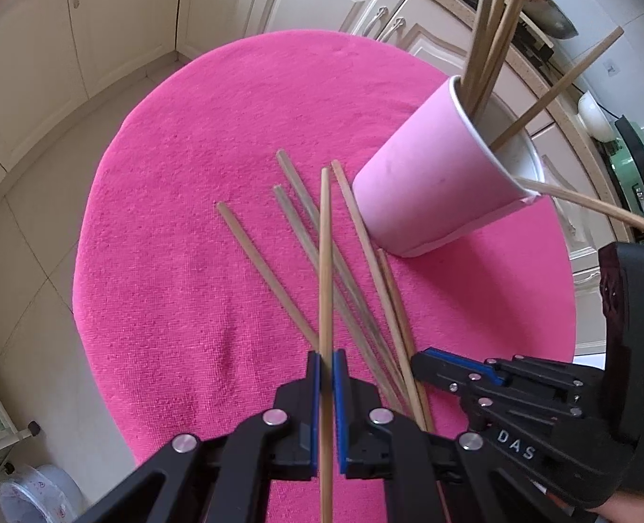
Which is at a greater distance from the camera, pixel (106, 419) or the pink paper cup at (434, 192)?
Pixel (106, 419).
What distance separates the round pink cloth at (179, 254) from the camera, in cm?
Approximately 14.8 cm.
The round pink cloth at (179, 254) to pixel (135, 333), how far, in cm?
Approximately 5.0 cm.
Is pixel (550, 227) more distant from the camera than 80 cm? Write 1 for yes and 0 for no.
0
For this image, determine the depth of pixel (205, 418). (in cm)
Approximately 12.7 cm.
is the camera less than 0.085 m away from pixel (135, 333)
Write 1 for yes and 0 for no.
0
